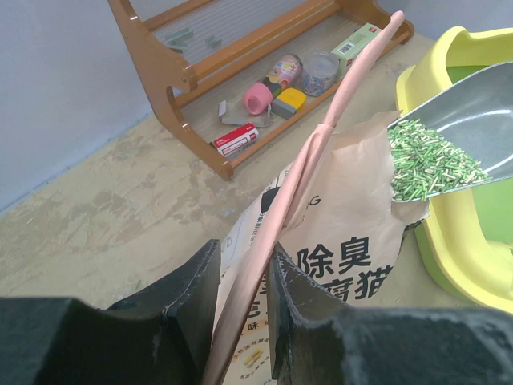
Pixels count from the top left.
[request] left or right: which way does the wooden rack at pixel [163, 70] go to reach the silver scoop at pixel [473, 112]?
[reply] right
[request] Would a robot that picked up the wooden rack at pixel [163, 70] and carried it to the silver scoop at pixel [473, 112] need to move it farther from the camera or closer to the camera?
[reply] closer
